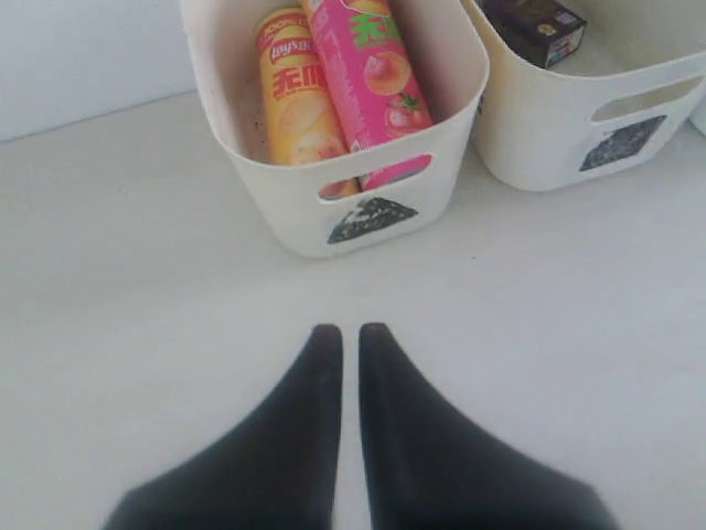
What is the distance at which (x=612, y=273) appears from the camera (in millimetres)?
426

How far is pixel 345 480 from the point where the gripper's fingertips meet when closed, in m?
0.28

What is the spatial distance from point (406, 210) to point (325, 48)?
0.480 ft

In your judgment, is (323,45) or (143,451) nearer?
(143,451)

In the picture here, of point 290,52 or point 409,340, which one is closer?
point 409,340

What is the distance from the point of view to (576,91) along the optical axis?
1.120 ft

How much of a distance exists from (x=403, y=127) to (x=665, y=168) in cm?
24.8

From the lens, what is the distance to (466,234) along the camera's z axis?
1.493 ft

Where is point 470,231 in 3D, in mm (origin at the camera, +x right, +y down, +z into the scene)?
(101, -8, 456)

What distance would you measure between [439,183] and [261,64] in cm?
19.9

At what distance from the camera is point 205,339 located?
0.43m

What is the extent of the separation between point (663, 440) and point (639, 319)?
8.5 cm

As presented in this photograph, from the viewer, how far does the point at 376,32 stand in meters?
0.42

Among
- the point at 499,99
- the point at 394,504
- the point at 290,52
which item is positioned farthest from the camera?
the point at 290,52

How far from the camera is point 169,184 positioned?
51.4 cm

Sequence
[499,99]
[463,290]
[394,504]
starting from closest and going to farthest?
1. [394,504]
2. [499,99]
3. [463,290]

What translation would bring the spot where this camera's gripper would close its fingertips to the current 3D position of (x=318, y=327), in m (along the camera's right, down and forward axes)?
(-0.027, 0.036, 0.304)

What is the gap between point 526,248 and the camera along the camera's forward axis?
1.454 feet

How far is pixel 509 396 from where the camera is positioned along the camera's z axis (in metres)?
0.39

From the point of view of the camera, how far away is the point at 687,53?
40.8 centimetres

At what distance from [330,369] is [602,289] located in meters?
0.38

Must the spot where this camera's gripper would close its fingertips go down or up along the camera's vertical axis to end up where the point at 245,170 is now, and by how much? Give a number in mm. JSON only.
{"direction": "up", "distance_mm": 76}

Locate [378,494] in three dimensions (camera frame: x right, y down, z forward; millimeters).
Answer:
(4, 35, 77)

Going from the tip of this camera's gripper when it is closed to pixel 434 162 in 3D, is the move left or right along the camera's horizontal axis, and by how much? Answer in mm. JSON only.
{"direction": "right", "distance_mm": 54}

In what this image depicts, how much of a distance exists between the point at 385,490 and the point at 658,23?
1.596ft

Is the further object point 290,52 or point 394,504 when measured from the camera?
point 290,52

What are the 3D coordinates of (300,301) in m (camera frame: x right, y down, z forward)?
(-0.041, 0.050, 0.438)
